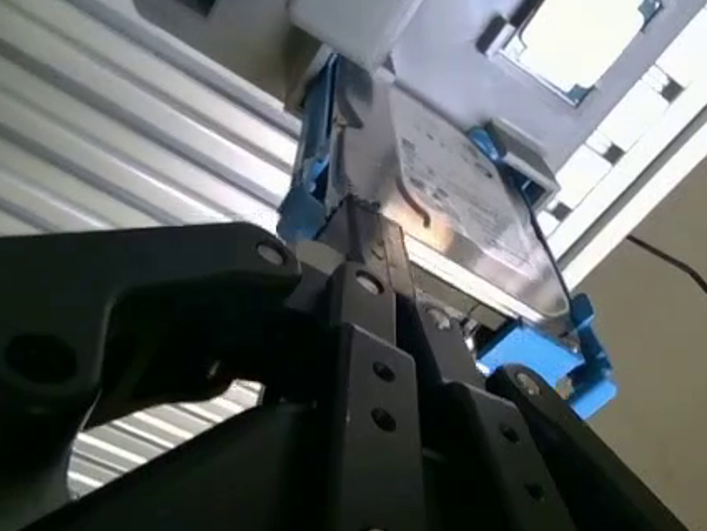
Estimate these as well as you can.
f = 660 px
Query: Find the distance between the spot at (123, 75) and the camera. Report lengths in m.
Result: The spot at (123, 75) sits about 0.313 meters away.
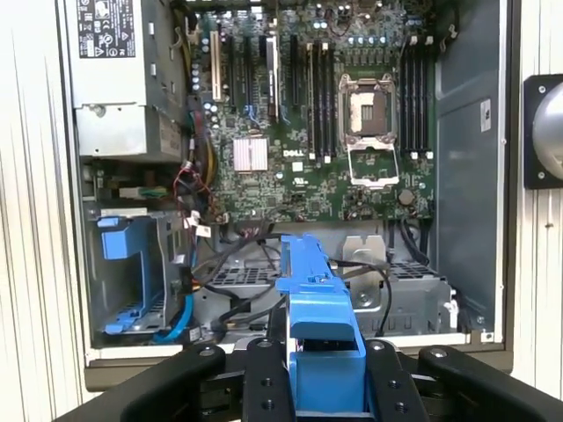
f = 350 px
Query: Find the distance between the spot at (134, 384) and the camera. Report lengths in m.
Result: The spot at (134, 384) sits about 0.091 meters away.
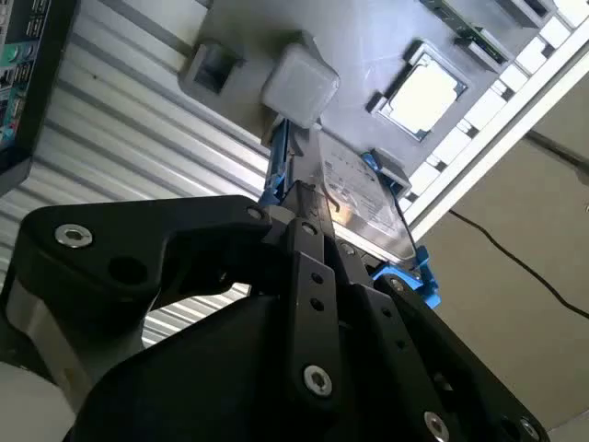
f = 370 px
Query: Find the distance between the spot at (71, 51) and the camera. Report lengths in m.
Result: The spot at (71, 51) sits about 0.290 meters away.
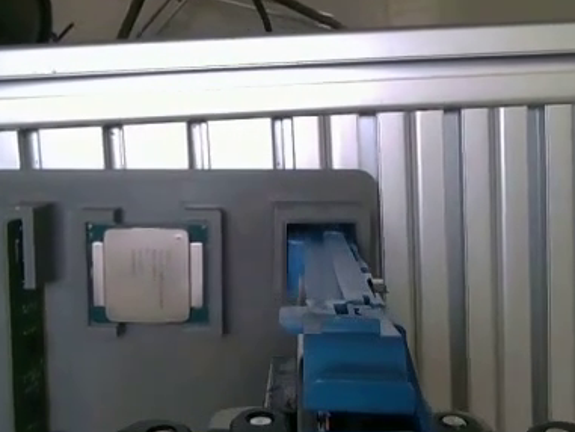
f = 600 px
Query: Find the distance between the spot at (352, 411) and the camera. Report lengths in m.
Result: The spot at (352, 411) sits about 0.111 meters away.
